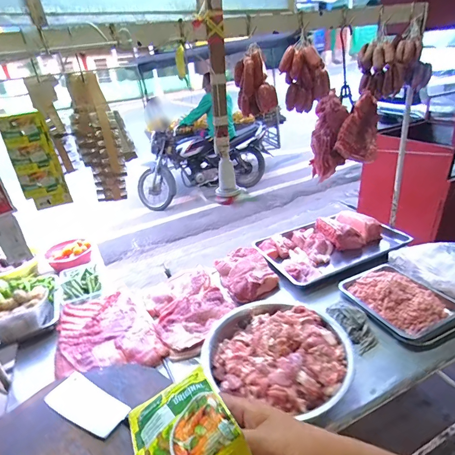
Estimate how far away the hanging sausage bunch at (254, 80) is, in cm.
92.2
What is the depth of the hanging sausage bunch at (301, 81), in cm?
98.6
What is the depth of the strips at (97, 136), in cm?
86.1
